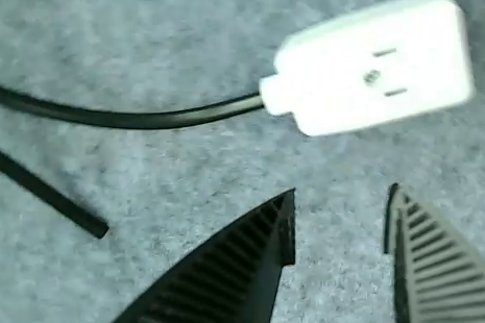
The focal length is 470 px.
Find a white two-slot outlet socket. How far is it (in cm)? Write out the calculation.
Pixel: (371, 66)
Edges: (260, 93), (466, 40)
Apparent span = sqrt((466 - 260)**2 + (93 - 40)**2) = 213 px
Physical span ~ 5.9 cm
Depth = focal length * physical span / apparent span = 470 * 5.9 / 213 = 13.0 cm
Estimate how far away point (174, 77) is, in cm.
14.1
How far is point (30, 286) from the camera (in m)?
0.183
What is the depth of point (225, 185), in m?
0.162
